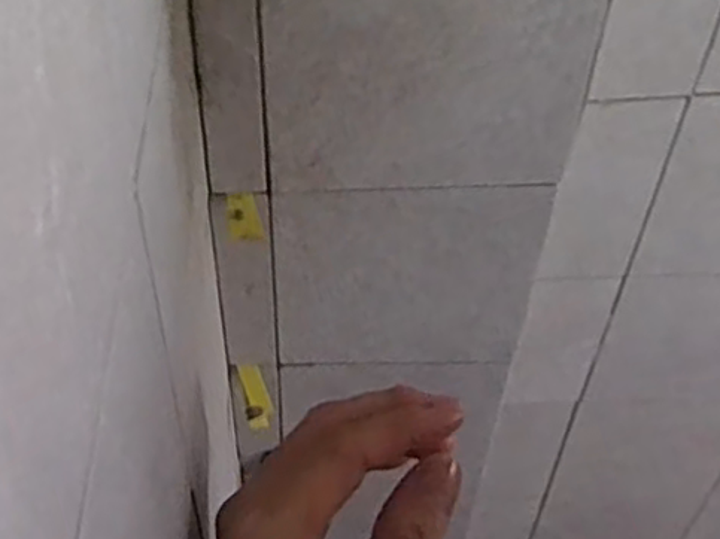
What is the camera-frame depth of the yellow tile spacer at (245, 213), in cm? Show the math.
Edges: (245, 192), (245, 240)
True size across the line of sight ~ 2.5 cm
Size in pixels = 240 - 192 = 48 px
Focal length ~ 840 px
Distance = focal length * true size / size in pixels = 840 * 2.5 / 48 = 43.8 cm
